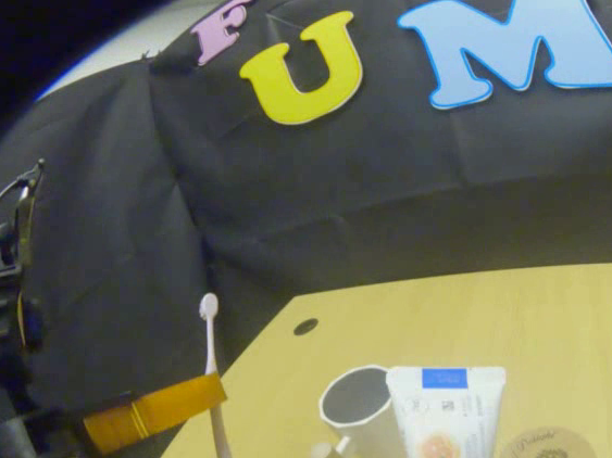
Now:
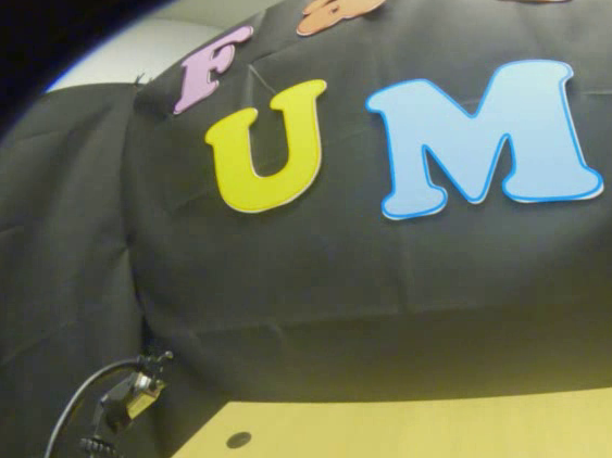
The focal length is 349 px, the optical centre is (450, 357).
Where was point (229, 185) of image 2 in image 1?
[274, 104]
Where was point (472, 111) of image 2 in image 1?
[502, 19]
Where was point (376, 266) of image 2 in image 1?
[432, 152]
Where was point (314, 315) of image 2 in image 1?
[375, 204]
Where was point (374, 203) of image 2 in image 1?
[421, 98]
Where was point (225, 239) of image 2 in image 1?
[276, 151]
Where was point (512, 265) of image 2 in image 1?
[565, 142]
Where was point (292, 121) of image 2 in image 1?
[326, 45]
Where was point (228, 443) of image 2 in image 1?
[296, 331]
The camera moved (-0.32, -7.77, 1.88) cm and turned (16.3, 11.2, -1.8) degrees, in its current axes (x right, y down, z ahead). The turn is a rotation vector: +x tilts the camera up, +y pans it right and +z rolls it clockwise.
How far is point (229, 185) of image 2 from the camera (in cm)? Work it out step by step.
In image 1: (274, 104)
Lens distortion: too large to triangulate
Estimated depth: about 55.1 cm
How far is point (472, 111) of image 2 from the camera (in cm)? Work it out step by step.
In image 1: (502, 19)
Lens distortion: too large to triangulate
Estimated depth: about 43.8 cm
